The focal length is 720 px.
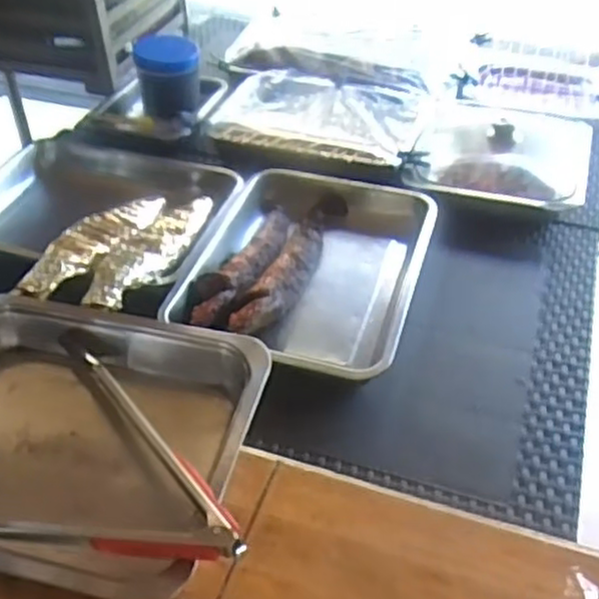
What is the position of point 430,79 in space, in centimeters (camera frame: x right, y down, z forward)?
(24.2, -40.7, 132.8)

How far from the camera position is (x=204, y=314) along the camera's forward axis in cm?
88.3

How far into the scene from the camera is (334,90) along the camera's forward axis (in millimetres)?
1270

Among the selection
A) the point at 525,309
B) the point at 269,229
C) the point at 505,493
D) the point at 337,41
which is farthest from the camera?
the point at 337,41

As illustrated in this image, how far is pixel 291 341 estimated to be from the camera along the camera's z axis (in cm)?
91.6

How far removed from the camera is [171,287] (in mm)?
926

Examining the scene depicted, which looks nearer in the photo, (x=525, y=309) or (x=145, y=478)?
(x=145, y=478)

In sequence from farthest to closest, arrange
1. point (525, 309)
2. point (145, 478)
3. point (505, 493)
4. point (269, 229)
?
point (269, 229), point (525, 309), point (505, 493), point (145, 478)

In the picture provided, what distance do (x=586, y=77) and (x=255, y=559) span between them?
3.801ft

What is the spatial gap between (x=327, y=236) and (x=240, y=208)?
0.133 meters

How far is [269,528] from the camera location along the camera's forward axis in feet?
2.034

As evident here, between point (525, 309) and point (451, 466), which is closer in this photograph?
point (451, 466)

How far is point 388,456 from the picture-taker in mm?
779

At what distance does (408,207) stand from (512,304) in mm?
222

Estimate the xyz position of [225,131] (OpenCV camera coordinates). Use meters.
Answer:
(-0.118, -0.270, 1.152)

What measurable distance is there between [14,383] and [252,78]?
0.790 meters

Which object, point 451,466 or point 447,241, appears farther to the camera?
point 447,241

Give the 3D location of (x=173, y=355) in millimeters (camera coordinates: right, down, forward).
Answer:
(-136, 60, 780)

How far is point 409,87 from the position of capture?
1.290m

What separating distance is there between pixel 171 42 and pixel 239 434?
0.852 meters

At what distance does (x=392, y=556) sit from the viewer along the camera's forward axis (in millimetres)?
598

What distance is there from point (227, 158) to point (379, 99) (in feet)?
0.939

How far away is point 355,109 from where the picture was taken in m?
1.214
